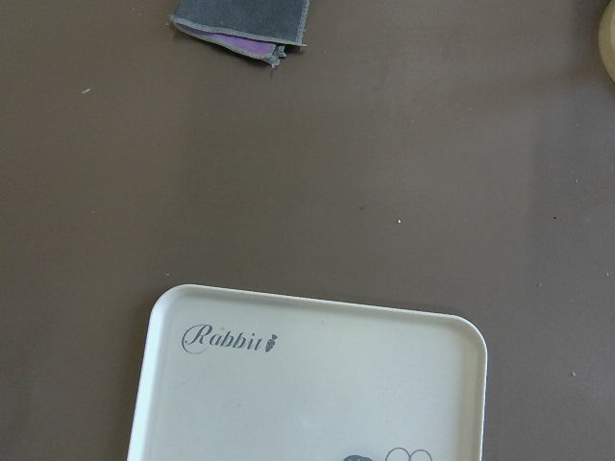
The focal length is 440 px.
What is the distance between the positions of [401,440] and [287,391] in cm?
11.0

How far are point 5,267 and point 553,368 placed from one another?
1.716ft

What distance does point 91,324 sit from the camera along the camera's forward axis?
1.364 feet

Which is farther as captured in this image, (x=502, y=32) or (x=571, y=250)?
(x=502, y=32)

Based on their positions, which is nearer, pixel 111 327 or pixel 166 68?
pixel 111 327

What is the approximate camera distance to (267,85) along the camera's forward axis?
1.473 ft

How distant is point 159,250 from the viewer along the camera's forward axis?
0.426 m

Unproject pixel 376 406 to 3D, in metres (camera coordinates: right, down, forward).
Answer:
(0.061, 0.160, 0.400)

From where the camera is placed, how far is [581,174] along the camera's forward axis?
0.431 m

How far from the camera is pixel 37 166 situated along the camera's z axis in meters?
0.439

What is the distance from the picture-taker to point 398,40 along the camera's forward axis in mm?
455

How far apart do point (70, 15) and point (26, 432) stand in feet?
1.355

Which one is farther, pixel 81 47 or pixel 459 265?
pixel 81 47

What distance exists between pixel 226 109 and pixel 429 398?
0.336m

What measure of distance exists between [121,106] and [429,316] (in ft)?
1.194

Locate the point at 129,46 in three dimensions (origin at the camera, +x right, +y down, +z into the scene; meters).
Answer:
(-0.185, -0.188, 0.457)

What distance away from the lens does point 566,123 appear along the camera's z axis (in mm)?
439

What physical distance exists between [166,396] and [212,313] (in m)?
0.084

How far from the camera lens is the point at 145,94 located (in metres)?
0.449

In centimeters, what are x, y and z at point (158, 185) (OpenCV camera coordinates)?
(-14.7, -4.2, 43.5)

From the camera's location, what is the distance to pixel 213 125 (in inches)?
17.46
